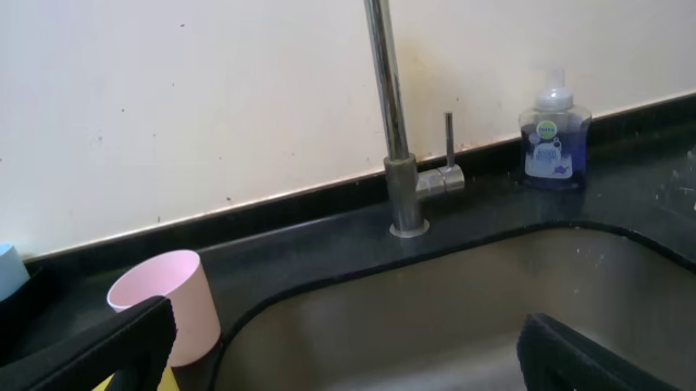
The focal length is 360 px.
<question>hand left of the pink cup?</question>
<answer>no</answer>
<question>In this photo, which way must the tap travel vertically to reach the pink cup: up or down?</question>
<answer>down</answer>
<question>Does the tap appear to the left or to the right of the pink cup in the frame?</question>
<answer>right</answer>
<question>gripper goes 30 cm forward, fingertips short of the pink cup?</question>
<answer>no</answer>
